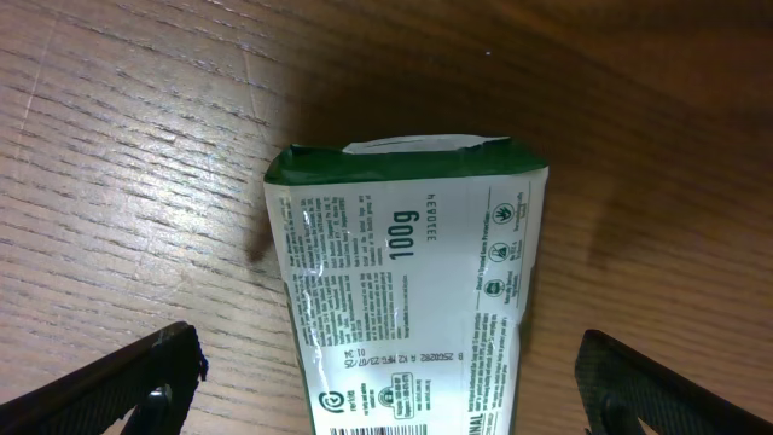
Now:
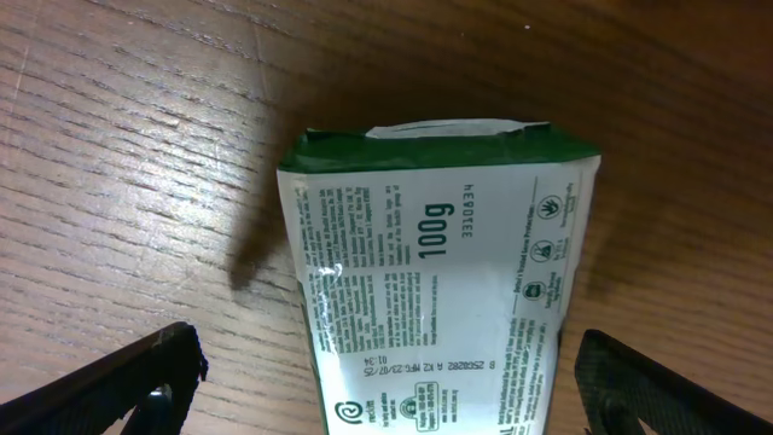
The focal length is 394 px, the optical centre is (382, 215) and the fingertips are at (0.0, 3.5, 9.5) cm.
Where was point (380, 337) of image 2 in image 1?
[358, 331]
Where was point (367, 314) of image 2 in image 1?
[346, 310]
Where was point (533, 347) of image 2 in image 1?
[496, 339]
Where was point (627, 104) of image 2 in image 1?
[580, 119]
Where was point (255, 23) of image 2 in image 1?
[244, 50]
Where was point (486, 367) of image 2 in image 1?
[455, 359]
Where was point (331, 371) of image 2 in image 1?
[314, 363]
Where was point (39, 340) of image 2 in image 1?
[41, 341]
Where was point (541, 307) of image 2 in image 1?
[501, 303]
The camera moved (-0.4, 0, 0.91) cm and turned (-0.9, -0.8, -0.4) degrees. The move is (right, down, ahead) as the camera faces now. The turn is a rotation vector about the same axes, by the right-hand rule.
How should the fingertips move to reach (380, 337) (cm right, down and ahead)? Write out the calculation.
In image 1: (358, 331)
Lens distortion: small
Corrected for the turn = (358, 331) rotated by (0.9, 0.8, 0.4) degrees = (363, 324)
Disparity in x = 363 - 380 = -17 px
Pixels from centre = 363 - 382 = -19 px
Depth = (focal length * move right - pixels from centre * move ahead) / disparity = (394 * (-0.4) - (-19) * 0.91) / (-17) = (-157.6 - (-17.29)) / (-17) = -140.31 / (-17) = 8.3 cm
Right of the camera = (x - centre x) * depth / focal length = (380 - 382) * 8.3 / 394 = 0.0 cm
Down from the camera = (y - centre y) * depth / focal length = (337 - 215) * 8.3 / 394 = 2.6 cm
Offset = (right, down, depth) - fingertips = (0.0, 2.6, 8.3) - (0.0, 3.5, 9.5) = (0.0, -0.9, -1.2) cm
Would the fingertips close on that exact spot? maybe
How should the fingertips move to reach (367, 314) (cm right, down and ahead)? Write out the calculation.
In image 1: (346, 310)
Lens distortion: small
Corrected for the turn = (346, 310) rotated by (0.9, 0.8, 0.4) degrees = (351, 303)
Disparity in x = 351 - 367 = -16 px
Pixels from centre = 351 - 382 = -31 px
Depth = (focal length * move right - pixels from centre * move ahead) / disparity = (394 * (-0.4) - (-31) * 0.91) / (-16) = (-157.6 - (-28.21)) / (-16) = -129.39 / (-16) = 8.1 cm
Right of the camera = (x - centre x) * depth / focal length = (367 - 382) * 8.1 / 394 = -0.3 cm
Down from the camera = (y - centre y) * depth / focal length = (314 - 215) * 8.1 / 394 = 2.0 cm
Offset = (right, down, depth) - fingertips = (-0.3, 2.0, 8.1) - (0.0, 3.5, 9.5) = (-0.3, -1.5, -1.4) cm
Would the fingertips close on that exact spot? no
